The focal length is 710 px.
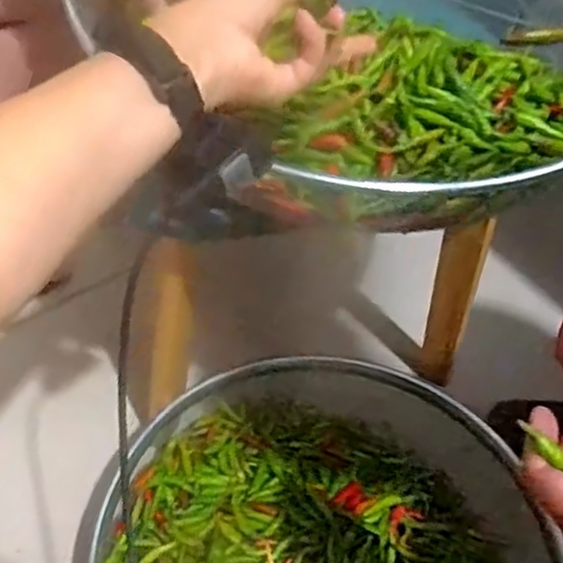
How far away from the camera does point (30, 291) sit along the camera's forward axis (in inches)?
13.04

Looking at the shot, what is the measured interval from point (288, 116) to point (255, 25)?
7.02 inches

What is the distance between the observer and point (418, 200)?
548 millimetres

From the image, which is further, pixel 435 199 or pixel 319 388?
pixel 319 388

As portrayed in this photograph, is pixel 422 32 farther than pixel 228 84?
Yes

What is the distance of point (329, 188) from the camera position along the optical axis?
0.553 metres

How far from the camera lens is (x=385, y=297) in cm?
117.3

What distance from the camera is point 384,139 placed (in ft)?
2.001

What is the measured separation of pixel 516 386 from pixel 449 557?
30.2 cm

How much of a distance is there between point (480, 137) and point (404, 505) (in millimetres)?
458

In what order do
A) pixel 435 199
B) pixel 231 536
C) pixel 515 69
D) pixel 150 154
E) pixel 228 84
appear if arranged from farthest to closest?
pixel 231 536 → pixel 515 69 → pixel 435 199 → pixel 228 84 → pixel 150 154

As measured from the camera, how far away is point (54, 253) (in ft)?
1.099

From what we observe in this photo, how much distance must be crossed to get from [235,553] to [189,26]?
1.820 feet

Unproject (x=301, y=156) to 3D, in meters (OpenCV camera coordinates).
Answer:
(0.015, -0.101, 0.584)

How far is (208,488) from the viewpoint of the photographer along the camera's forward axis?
80.6cm

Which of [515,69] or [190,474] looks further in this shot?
[190,474]

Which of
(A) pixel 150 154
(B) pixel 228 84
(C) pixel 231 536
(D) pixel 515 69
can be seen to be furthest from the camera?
(C) pixel 231 536

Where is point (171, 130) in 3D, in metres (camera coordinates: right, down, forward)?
(-0.060, -0.081, 0.384)

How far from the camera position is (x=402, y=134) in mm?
604

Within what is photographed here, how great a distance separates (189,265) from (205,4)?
0.671 meters

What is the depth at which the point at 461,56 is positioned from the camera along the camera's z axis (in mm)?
662

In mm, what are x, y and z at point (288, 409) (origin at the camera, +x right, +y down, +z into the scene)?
(9, 168, 918)

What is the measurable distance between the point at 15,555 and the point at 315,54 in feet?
2.180
